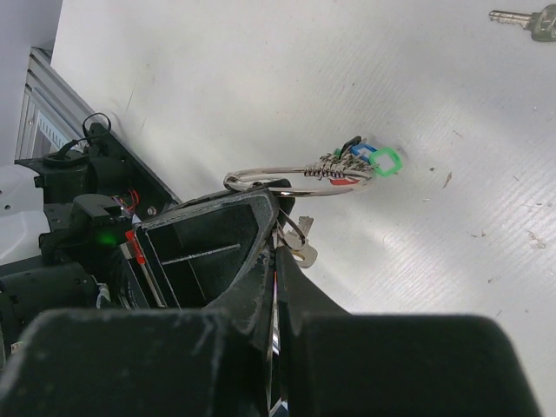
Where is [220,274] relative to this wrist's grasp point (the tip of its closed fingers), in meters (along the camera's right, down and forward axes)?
(-0.031, 0.017, 0.034)

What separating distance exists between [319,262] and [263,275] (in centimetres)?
28.8

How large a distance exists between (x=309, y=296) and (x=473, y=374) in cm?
5.8

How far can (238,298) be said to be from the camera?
8.6 cm

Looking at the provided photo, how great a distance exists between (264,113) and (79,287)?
0.832ft

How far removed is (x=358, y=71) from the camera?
32.4cm

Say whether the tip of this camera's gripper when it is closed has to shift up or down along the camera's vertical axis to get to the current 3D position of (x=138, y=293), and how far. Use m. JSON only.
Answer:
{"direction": "down", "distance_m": 0.030}

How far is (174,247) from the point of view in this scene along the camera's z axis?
187mm

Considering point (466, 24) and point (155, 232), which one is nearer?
point (155, 232)

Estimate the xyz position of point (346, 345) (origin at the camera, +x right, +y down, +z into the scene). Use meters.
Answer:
(0.006, 0.013, 0.032)

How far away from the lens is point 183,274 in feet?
0.625

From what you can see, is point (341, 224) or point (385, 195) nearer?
point (385, 195)

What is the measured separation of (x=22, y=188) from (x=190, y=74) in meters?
0.233

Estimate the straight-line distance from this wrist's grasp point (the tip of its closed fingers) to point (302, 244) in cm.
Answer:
2.1

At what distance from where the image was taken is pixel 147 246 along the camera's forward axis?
0.184m

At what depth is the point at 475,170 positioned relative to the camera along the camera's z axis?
0.290 m

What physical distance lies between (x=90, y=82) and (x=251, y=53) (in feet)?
1.022

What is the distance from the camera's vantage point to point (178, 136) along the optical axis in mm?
458

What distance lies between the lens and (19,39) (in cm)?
58.1

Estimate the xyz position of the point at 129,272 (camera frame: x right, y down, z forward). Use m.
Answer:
(-0.086, 0.035, 0.194)

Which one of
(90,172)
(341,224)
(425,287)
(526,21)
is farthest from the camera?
(90,172)

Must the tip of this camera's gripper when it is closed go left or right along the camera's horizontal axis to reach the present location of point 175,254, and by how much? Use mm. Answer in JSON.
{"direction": "left", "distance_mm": 56}

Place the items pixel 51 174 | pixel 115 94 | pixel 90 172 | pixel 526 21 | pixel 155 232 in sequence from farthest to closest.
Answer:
1. pixel 115 94
2. pixel 90 172
3. pixel 51 174
4. pixel 526 21
5. pixel 155 232

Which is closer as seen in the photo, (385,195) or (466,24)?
(466,24)

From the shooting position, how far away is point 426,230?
0.320 metres

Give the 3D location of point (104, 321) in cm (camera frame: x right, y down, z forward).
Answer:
(-1.8, 1.1, 3.4)

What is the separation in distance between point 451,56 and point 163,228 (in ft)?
0.885
